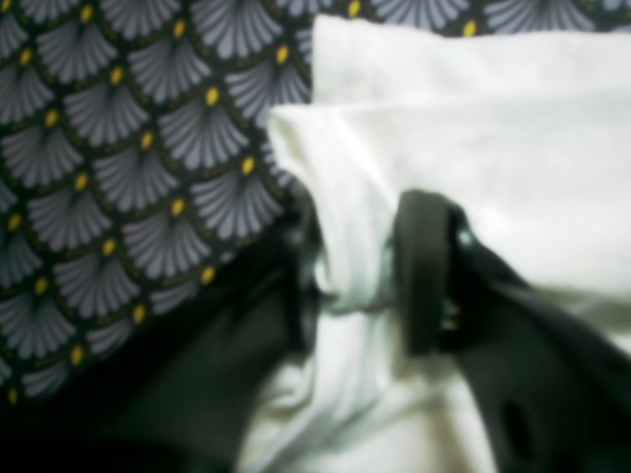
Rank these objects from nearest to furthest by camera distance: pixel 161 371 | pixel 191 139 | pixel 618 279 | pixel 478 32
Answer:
pixel 161 371
pixel 618 279
pixel 478 32
pixel 191 139

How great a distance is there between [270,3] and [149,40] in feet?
0.149

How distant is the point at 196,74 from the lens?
14.1 centimetres

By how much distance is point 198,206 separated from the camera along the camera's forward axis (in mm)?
139

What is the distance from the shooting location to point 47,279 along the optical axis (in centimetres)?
15.1

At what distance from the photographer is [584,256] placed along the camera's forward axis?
97 millimetres

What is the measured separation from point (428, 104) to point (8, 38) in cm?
16.2

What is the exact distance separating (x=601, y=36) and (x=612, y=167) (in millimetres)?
42

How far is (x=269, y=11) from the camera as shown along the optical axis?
13.6 centimetres

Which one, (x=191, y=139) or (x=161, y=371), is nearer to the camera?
(x=161, y=371)

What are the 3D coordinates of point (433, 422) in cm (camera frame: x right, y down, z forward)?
(3.3, 5.2, 10.4)

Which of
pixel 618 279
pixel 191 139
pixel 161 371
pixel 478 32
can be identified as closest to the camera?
pixel 161 371

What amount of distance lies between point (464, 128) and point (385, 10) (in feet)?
0.170

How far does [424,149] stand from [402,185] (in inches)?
0.49

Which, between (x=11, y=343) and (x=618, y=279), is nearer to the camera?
(x=618, y=279)

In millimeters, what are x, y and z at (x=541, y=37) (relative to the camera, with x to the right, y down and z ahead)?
(69, -61, 110)

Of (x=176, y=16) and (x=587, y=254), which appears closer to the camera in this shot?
(x=587, y=254)

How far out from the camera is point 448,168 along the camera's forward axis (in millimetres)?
110

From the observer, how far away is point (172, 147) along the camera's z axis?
0.142 m

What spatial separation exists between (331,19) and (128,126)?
0.081 meters

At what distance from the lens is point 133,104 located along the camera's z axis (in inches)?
5.79

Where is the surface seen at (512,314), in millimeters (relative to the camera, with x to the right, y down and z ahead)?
(37, 15, 67)

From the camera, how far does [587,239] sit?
3.86 inches
